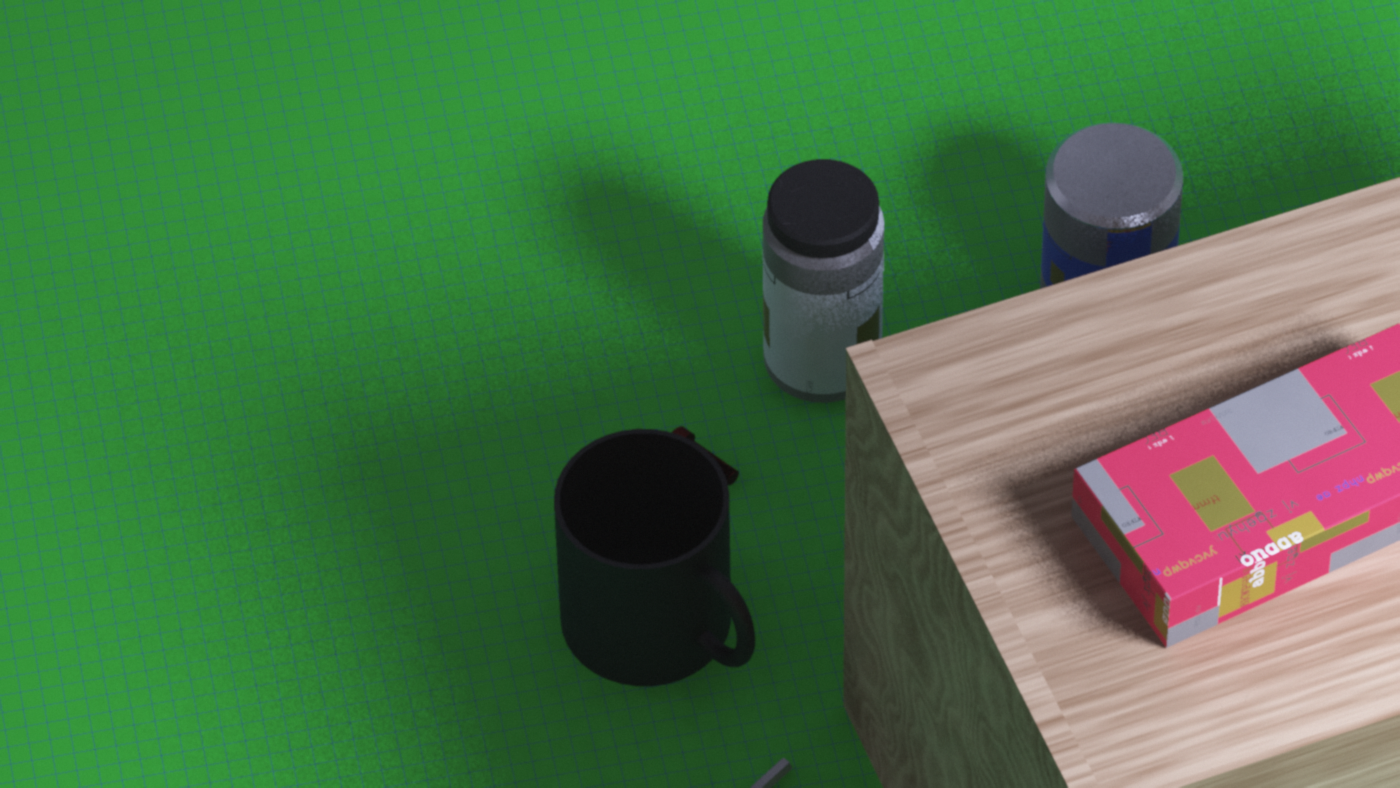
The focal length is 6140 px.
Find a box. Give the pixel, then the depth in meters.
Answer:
(1252, 491), 2.876 meters

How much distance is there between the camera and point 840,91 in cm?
347.9

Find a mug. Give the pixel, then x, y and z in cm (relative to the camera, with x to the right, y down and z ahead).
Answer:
[647, 560], at (-2.8, 8.9, 327.5)

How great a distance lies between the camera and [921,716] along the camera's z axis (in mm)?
3059

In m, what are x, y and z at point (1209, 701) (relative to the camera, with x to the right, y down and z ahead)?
(0.237, 0.143, 2.850)

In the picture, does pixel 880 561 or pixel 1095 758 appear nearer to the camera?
pixel 1095 758

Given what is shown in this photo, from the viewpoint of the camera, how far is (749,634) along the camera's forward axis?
3.168 m

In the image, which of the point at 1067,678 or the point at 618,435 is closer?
the point at 1067,678

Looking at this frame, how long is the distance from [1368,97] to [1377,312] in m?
0.500

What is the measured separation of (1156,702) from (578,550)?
0.416 metres

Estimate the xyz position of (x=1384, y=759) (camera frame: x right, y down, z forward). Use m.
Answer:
(0.320, 0.171, 2.871)

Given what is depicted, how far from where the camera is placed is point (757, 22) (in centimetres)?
351.2

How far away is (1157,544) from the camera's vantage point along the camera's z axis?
9.375ft

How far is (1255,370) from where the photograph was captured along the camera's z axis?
2969 mm

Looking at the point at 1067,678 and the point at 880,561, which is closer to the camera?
the point at 1067,678

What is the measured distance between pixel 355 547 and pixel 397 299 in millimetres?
171

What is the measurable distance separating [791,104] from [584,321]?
194mm

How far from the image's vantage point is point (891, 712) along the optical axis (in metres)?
3.119

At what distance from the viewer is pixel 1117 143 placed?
10.857 ft
